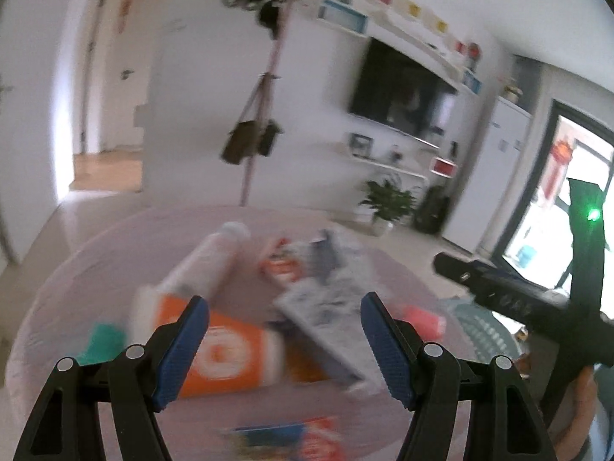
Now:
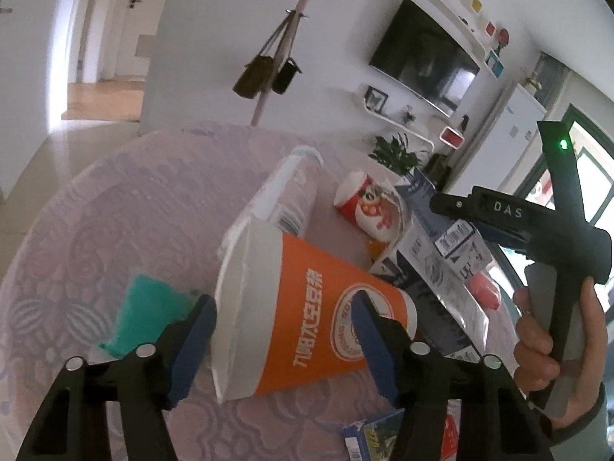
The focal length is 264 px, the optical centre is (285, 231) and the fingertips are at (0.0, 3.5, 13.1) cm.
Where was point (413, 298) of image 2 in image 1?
[295, 339]
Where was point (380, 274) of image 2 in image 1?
[272, 320]
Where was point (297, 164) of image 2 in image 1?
[209, 242]
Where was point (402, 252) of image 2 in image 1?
[286, 303]
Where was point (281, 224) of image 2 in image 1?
[179, 290]
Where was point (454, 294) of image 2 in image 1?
[346, 335]
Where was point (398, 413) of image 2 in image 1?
[270, 427]
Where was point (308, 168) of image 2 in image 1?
[221, 243]
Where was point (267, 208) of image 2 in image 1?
[173, 279]
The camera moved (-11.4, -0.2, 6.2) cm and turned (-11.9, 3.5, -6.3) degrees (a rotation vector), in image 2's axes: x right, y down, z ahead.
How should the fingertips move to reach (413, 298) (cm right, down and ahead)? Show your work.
Match in image 1: (295, 339)
Lens distortion: too large to triangulate
Estimated depth ≈ 19.2 cm
Right of the camera ≈ 10.5 cm
Down from the camera ≈ 5.4 cm
Offset = (right, down, depth) - fingertips = (10.5, 5.4, 19.2) - (0.0, 3.5, 13.1) = (10.5, 1.9, 6.1) cm
Between the fingers? no
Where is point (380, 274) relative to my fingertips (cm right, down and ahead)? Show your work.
Match in image 1: (272, 320)
Lens distortion: small
With the camera's turn undone = (272, 320) rotated by (11.9, -3.5, 6.3) degrees = (250, 260)
Disparity in x = 250 - 380 = -130 px
Pixels from centre = 250 - 285 = -35 px
Depth = (focal length * move right - pixels from centre * move ahead) / disparity = (264 * (-11.4) - (-35) * 6.2) / (-130) = (-3009.6 - (-217)) / (-130) = -2792.6 / (-130) = 21.5 cm
Right of the camera ≈ 8.2 cm
Down from the camera ≈ 3.6 cm
Offset = (right, down, depth) - fingertips = (8.2, 3.6, 21.5) - (0.0, 3.5, 13.1) = (8.2, 0.1, 8.4) cm
Between the fingers? no
